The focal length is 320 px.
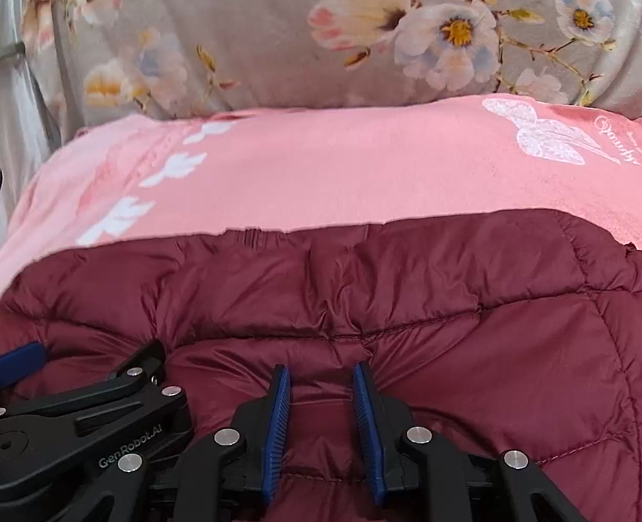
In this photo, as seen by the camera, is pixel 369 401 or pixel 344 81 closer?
pixel 369 401

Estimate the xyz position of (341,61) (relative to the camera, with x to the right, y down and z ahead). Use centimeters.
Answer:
(3.6, -36.6, 51.2)

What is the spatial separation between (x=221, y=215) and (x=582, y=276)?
1.005 ft

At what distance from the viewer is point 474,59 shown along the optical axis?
1.607 ft

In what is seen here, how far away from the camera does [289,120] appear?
537mm

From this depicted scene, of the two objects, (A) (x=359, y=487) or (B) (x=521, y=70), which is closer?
(A) (x=359, y=487)

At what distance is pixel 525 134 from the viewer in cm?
39.6

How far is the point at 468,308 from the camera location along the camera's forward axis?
0.118 meters

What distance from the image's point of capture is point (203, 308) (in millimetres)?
147

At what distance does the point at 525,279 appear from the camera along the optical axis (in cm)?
11.9

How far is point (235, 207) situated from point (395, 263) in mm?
232

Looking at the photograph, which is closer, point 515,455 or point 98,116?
point 515,455

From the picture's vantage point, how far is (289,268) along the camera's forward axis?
15.7cm

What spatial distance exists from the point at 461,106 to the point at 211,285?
57.0cm

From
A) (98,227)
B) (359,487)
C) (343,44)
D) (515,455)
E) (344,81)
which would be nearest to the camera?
(515,455)

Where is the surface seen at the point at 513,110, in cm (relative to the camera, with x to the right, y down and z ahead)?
(35.7, -29.4, 48.5)

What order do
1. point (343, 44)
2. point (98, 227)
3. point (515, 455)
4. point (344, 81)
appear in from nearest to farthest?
point (515, 455) < point (98, 227) < point (343, 44) < point (344, 81)

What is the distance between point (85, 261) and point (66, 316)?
0.050m

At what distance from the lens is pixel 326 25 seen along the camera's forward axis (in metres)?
0.454

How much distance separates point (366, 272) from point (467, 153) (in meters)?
0.292

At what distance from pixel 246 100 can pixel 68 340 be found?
0.608 metres

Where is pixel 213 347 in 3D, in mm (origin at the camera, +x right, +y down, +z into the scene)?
(-47, 37, 133)

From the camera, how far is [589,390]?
3.11 inches
